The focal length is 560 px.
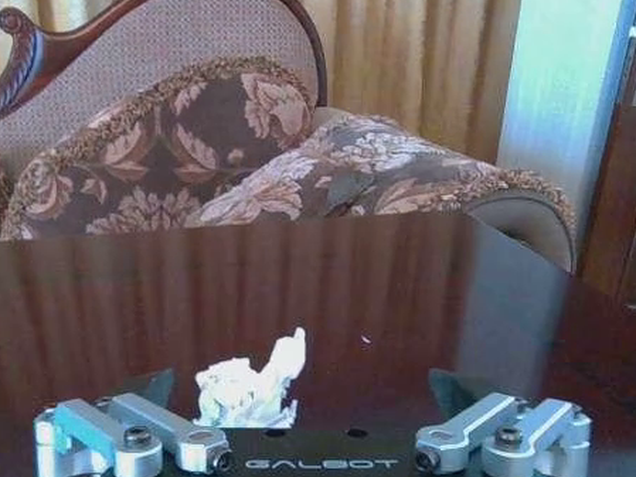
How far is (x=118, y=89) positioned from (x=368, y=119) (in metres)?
0.631

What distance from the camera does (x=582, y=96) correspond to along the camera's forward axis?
166.5 centimetres

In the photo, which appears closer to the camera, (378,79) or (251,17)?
(251,17)

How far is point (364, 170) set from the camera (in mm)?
1079

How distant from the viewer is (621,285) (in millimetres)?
1701

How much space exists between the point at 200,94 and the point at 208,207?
0.295 meters

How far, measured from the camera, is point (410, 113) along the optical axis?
227.2cm

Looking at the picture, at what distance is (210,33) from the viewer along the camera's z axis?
1416 millimetres

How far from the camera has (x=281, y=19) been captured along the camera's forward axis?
4.907 ft

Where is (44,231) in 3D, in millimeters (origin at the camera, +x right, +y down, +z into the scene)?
(-598, -16, 1169)

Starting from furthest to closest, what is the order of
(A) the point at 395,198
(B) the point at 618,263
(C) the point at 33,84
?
(B) the point at 618,263 → (C) the point at 33,84 → (A) the point at 395,198

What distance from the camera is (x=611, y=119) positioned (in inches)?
61.65

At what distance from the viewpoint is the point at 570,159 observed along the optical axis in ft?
5.668

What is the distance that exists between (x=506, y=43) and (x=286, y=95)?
144.4 centimetres

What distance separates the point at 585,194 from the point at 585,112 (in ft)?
0.773

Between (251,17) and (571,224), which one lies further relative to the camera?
(251,17)

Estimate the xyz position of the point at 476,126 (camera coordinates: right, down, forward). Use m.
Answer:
(0.689, -0.488, 2.493)

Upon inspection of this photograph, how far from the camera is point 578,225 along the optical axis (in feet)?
5.595

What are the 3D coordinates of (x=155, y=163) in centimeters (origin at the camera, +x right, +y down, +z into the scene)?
(-37.2, -17.1, 124.4)

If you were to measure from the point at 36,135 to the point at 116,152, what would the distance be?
0.959 ft

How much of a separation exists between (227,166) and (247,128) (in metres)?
0.100

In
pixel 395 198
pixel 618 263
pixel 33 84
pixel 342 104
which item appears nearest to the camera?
pixel 395 198

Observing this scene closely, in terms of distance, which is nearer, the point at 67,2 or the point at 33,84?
the point at 33,84
